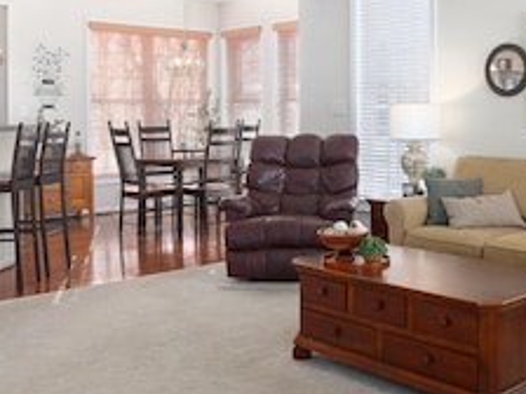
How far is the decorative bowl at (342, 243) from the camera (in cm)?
364.5
